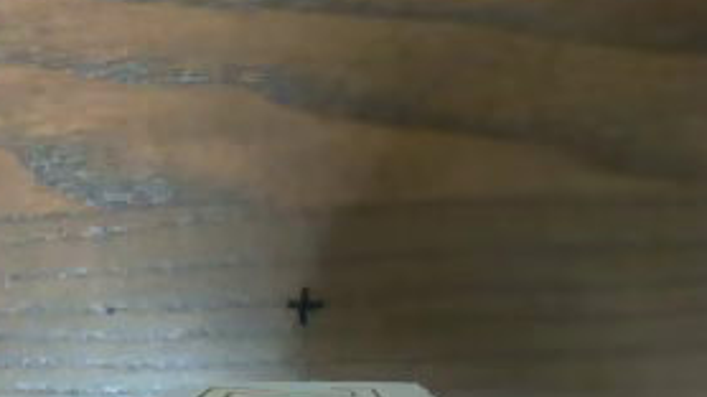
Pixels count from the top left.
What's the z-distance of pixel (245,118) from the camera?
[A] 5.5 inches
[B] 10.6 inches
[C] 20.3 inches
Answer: [A] 5.5 inches
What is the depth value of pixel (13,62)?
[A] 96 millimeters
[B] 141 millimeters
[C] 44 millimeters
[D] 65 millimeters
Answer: [B] 141 millimeters
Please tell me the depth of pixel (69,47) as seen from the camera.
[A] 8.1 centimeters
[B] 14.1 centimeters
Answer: [B] 14.1 centimeters
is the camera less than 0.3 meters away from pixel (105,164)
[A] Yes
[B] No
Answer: [A] Yes
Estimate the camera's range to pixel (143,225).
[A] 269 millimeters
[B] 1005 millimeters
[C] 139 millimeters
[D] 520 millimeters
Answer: [C] 139 millimeters
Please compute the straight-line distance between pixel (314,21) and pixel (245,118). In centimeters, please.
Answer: 2.0 centimeters
